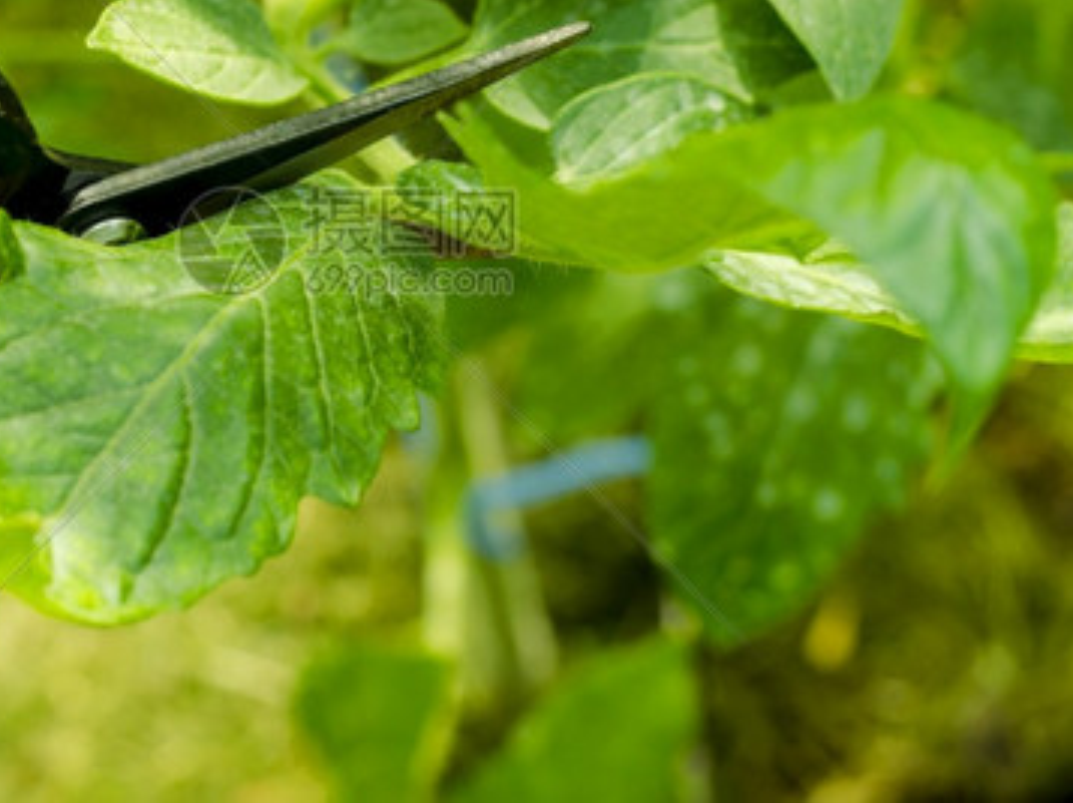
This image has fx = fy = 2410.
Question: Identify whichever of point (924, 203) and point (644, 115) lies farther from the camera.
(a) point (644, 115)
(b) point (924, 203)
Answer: (a)

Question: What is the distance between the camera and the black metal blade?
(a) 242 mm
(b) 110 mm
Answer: (a)

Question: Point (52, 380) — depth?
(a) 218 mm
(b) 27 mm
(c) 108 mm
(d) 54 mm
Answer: (a)

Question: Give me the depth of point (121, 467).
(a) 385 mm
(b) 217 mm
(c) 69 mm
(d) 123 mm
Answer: (b)

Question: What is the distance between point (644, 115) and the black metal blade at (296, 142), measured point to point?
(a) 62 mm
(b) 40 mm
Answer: (b)

